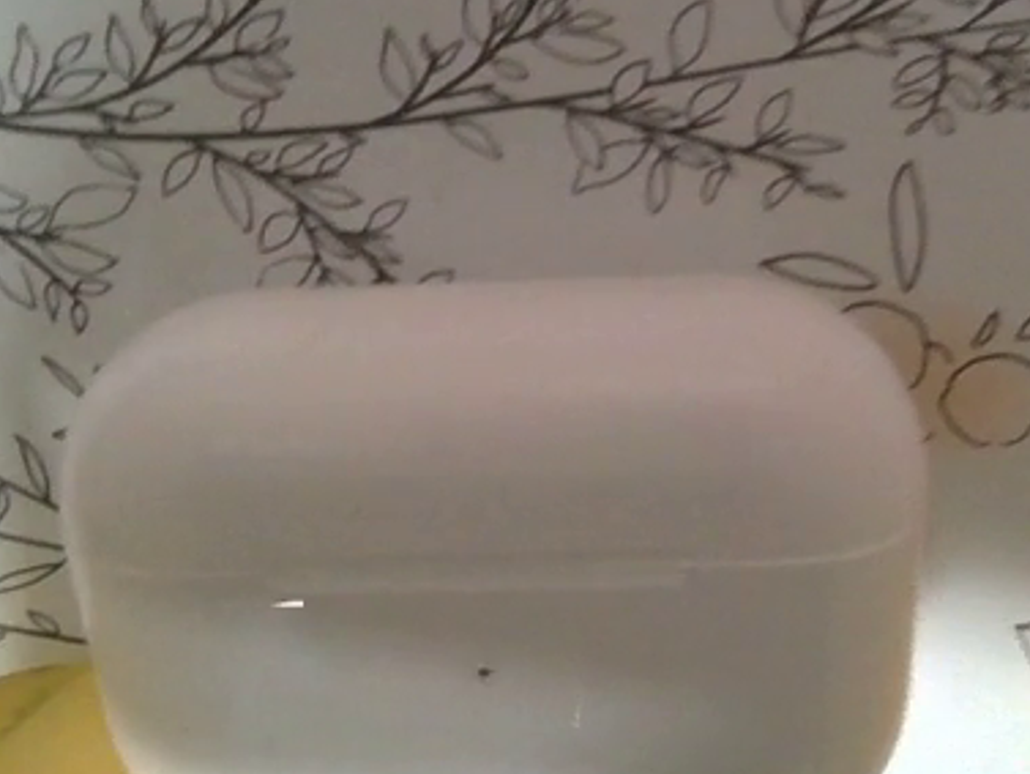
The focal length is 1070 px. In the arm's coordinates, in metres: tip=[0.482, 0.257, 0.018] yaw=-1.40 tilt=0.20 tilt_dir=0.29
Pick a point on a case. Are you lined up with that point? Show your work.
Case: pixel (493, 562)
Going straight down, the gripper lands at: (608, 707)
Offset right in the image ≈ -0.007 m
Offset up in the image ≈ 0.023 m
Image right, in the arm's axes = (cos(yaw), sin(yaw)) = (cos(-1.40), sin(-1.40)) = (0.170, -0.985)
Image up, in the arm's axes = (-sin(yaw), cos(yaw)) = (0.985, 0.170)
Move = offset right · image right + offset up · image up = -0.007 · (0.170, -0.985) + 0.023 · (0.985, 0.170) = (0.021, 0.011) m
Goal = tip + move = (0.482, 0.257) + (0.021, 0.011) = (0.503, 0.268) m
Length of the move = √(0.021² + 0.011²) = 0.024 m
Lined up (within 0.02 m)? 0.024 ≥ 0.02, so no
